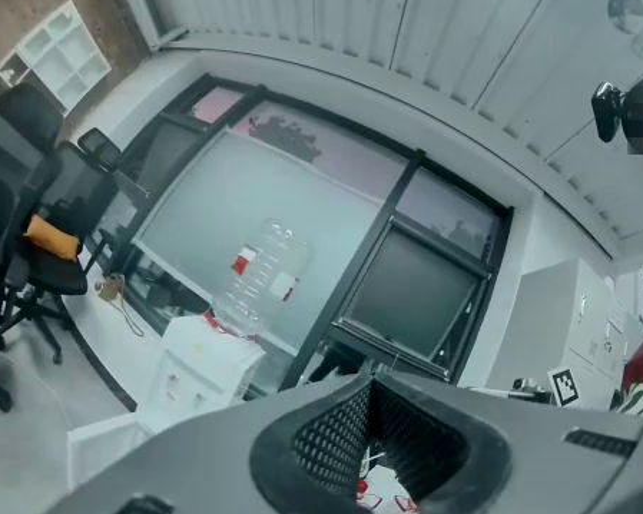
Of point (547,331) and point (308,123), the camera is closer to point (547,331).
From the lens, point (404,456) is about 66 mm away.
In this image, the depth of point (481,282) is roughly 1237 mm.
